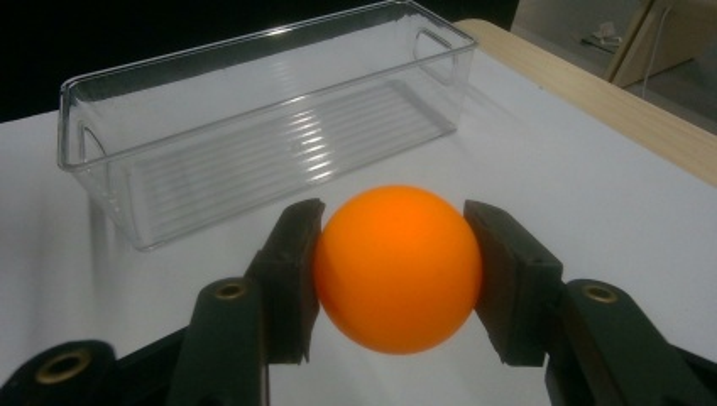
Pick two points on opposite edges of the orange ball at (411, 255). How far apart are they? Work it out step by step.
Physical span ~ 3.5 cm
Edge pixels: (339, 328), (455, 212)
Span in pixels = sqrt((455 - 339)**2 + (328 - 212)**2) = 164 px
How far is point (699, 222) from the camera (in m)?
0.23
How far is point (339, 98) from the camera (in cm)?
22.6
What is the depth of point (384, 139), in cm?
27.2
